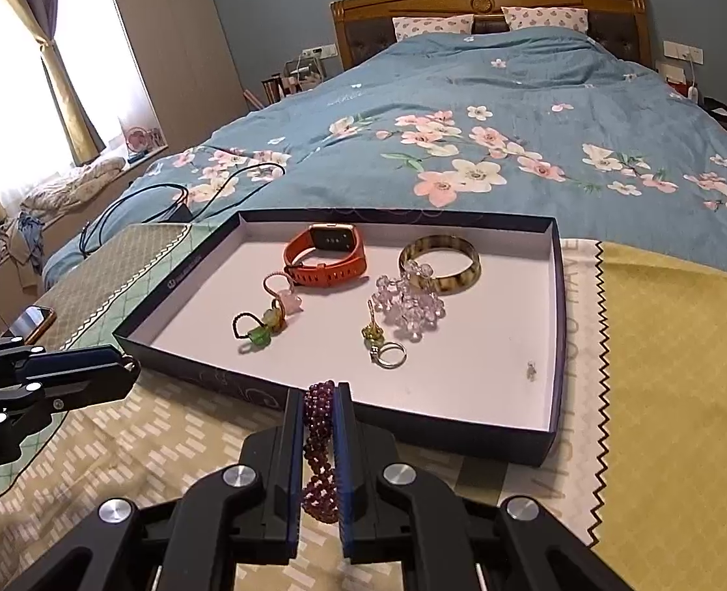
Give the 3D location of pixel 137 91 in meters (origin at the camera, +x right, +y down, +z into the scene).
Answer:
(-1.396, -1.325, 2.010)

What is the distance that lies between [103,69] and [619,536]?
3.03 metres

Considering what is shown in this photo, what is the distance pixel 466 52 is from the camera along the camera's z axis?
1538mm

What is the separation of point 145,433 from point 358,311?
0.558ft

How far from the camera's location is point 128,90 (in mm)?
2022

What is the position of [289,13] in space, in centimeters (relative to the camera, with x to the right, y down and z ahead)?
(-43.2, -188.9, 215.2)

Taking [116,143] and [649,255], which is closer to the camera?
[649,255]

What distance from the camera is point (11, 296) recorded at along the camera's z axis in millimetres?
1460

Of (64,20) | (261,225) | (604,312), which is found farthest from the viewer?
(64,20)

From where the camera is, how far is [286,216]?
1.225 feet

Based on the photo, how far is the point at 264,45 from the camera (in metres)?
2.39

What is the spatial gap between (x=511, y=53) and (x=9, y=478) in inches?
78.20

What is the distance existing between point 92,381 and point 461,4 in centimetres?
229.8

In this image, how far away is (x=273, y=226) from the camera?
38.3 centimetres

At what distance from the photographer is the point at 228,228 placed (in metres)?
0.38

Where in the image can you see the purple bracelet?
(317,437)

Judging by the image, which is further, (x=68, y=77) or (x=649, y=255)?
(x=68, y=77)

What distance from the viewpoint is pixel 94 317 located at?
0.34m
